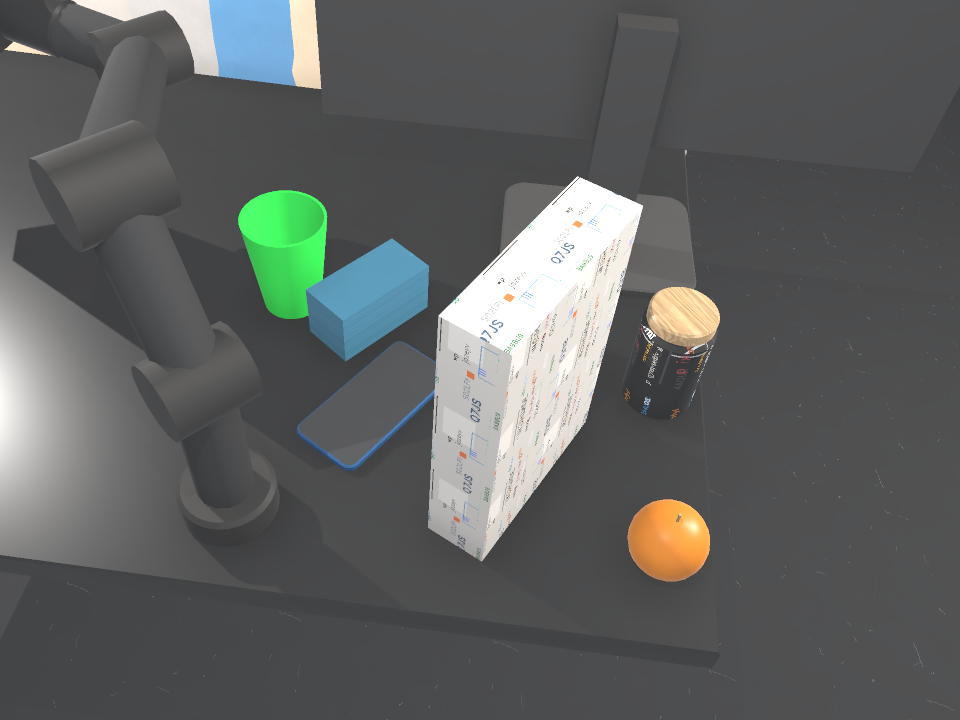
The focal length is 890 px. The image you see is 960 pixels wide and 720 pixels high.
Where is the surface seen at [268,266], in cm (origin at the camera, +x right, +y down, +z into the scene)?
(-20.3, -9.0, 84.9)

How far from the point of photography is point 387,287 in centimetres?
87.1

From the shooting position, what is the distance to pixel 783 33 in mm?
818

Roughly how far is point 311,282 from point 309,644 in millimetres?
715

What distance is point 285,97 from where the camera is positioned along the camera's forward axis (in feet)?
3.847

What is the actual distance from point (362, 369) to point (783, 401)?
1.142m

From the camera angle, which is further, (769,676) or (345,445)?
(769,676)

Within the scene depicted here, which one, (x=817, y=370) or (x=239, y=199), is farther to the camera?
(x=817, y=370)

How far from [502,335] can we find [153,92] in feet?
1.142

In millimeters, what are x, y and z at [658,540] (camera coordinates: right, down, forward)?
(143, 145, 711)

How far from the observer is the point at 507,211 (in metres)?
1.036

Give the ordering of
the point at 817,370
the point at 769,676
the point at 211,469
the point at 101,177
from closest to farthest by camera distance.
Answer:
the point at 101,177
the point at 211,469
the point at 769,676
the point at 817,370

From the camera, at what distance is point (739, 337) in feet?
6.107

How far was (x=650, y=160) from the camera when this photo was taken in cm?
113.8

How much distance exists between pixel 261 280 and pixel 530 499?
342 mm

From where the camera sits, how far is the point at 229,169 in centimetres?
106.7

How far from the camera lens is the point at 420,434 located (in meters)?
0.831
